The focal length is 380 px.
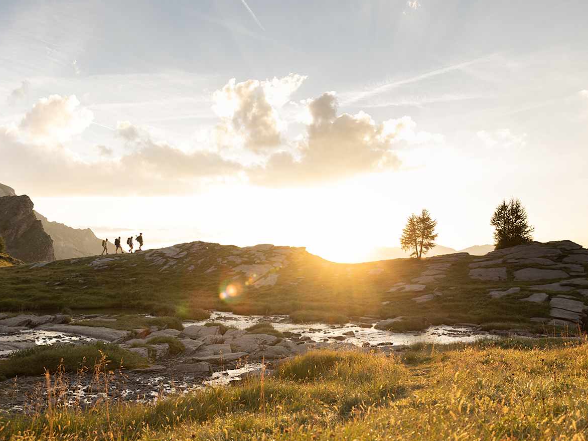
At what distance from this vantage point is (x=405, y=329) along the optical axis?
29508 mm

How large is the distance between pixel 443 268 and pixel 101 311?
4426 cm

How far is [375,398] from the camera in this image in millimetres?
8817

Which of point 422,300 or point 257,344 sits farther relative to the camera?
point 422,300

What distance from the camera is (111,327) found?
25.5 meters

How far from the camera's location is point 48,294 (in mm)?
40659

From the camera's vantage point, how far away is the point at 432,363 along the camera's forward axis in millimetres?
15051

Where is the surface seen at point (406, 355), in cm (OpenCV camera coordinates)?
(536, 646, 1794)

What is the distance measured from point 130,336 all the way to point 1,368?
28.9ft

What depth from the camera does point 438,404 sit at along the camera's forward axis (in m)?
6.46

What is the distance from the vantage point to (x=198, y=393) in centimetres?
966

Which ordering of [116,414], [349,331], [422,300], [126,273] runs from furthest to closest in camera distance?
[126,273]
[422,300]
[349,331]
[116,414]

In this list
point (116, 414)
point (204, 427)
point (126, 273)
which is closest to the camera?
point (204, 427)

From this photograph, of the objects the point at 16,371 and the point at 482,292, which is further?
the point at 482,292

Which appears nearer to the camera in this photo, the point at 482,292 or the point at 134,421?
the point at 134,421

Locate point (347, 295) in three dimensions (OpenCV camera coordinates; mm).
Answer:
(6446, 9120, 45510)

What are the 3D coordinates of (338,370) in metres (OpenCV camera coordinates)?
(1.56, 5.27, 13.14)

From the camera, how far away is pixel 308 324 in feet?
105

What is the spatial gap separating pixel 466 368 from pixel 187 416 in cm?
861

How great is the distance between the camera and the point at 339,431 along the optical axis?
511 centimetres

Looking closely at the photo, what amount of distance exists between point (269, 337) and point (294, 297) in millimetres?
23212

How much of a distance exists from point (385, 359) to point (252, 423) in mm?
10325

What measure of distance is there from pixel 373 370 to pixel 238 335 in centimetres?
1212
